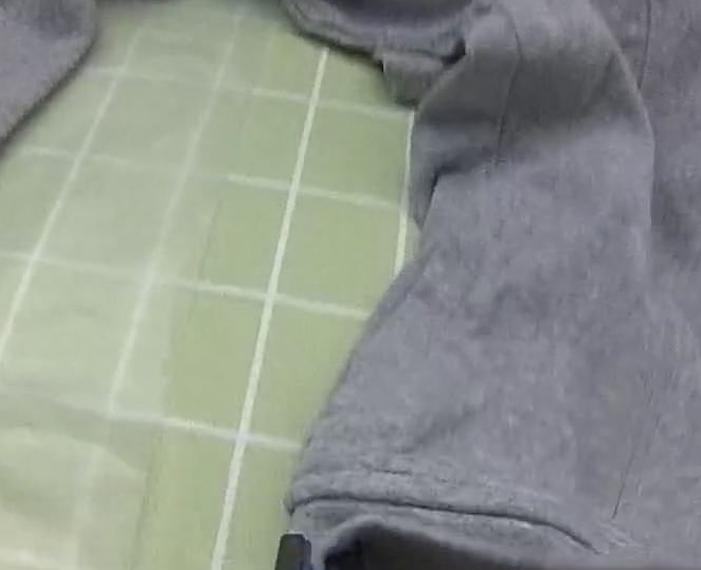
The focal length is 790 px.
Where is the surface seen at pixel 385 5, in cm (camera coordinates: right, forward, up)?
(1.5, 31.3, 11.5)

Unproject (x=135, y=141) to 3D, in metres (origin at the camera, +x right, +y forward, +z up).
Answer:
(-0.077, 0.276, 0.052)

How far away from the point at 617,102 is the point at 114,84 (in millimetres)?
186

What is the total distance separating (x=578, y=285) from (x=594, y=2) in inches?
4.41

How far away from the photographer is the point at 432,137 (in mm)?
268

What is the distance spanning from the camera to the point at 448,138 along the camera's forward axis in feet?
0.874

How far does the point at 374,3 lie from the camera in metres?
0.315

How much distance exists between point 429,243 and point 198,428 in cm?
9.1

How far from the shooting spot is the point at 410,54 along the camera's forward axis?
0.989 ft

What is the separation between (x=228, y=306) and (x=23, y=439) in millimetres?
73

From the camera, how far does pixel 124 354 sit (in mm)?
225

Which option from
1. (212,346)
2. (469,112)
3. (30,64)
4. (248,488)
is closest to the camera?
(248,488)

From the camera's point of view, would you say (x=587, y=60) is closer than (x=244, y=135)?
Yes

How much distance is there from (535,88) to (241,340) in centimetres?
12.6

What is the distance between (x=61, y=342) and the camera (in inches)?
8.82

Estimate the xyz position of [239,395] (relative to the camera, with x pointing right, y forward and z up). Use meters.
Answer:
(-0.031, 0.223, -0.031)

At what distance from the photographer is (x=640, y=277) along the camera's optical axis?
230 mm

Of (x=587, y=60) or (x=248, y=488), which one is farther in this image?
(x=587, y=60)

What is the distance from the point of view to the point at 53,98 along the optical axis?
0.284 m

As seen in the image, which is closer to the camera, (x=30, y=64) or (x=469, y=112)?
(x=469, y=112)

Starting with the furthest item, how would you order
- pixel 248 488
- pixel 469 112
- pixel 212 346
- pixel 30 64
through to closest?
pixel 30 64
pixel 469 112
pixel 212 346
pixel 248 488

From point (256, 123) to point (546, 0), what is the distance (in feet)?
0.373

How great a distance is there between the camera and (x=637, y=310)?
0.740ft
